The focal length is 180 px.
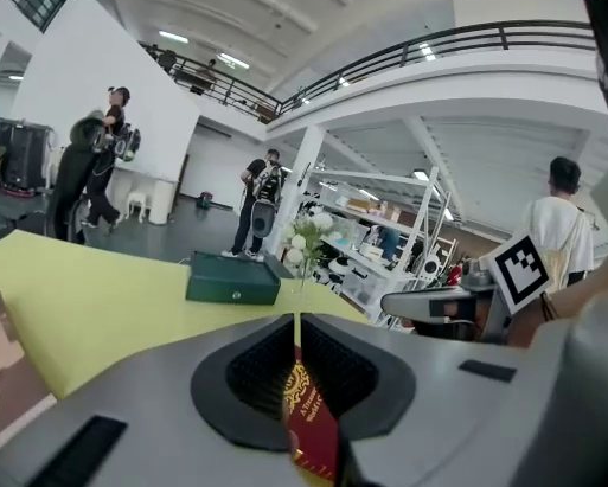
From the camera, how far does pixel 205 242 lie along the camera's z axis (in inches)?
100.23

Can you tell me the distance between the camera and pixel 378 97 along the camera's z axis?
160.7 centimetres

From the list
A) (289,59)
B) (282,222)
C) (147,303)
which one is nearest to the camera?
(147,303)

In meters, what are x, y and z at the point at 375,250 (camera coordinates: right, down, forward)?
(0.721, 0.079, 1.767)

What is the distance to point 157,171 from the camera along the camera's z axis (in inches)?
90.45

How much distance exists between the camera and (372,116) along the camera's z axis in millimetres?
1831

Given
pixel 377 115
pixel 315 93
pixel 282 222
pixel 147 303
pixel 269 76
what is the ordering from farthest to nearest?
pixel 269 76 > pixel 315 93 > pixel 282 222 > pixel 377 115 > pixel 147 303

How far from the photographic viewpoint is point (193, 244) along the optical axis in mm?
2295

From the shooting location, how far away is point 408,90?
1.311 m

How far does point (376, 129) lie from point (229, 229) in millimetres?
3445

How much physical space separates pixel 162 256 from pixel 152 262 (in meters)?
1.685

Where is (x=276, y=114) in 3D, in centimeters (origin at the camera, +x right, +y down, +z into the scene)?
(-78.5, -385.3, 450.6)

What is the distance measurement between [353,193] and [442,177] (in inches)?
86.49

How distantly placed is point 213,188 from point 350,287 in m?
5.175

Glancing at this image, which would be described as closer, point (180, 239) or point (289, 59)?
point (180, 239)

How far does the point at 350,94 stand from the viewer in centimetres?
186.4

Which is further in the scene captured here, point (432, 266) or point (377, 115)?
point (432, 266)

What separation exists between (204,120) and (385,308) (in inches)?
235.51

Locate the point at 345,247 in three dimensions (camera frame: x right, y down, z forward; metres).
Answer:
(0.471, 0.043, 2.018)

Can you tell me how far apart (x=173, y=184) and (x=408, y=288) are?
11.425ft

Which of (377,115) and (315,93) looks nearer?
(377,115)

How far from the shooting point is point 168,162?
93.36 inches

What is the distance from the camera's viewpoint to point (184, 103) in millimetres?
2112
